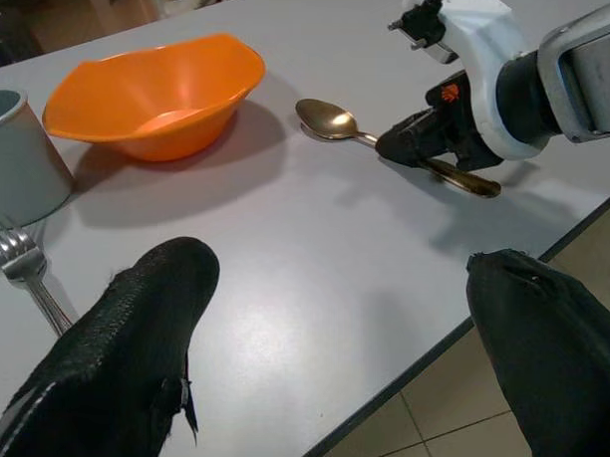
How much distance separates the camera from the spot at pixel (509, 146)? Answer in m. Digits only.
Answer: 0.207
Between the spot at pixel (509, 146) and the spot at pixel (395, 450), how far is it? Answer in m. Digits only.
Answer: 0.752
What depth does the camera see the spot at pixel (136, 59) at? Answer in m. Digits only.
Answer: 0.383
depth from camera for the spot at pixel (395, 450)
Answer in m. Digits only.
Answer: 0.786
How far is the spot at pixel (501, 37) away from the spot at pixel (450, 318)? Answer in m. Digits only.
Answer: 0.144
